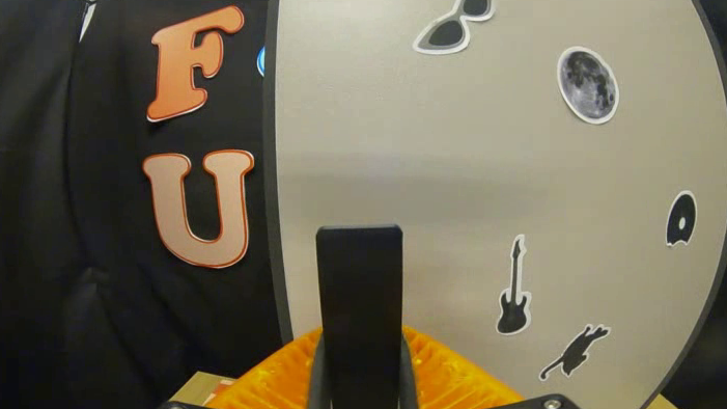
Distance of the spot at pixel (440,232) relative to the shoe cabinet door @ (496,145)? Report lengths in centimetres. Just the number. 5.3
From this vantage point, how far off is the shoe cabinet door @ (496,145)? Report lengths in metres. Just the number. 0.147
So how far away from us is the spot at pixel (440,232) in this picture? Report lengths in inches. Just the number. 6.1
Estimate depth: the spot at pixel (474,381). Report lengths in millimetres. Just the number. 92
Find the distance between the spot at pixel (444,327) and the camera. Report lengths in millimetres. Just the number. 161
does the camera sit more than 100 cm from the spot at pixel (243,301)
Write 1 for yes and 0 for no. 0
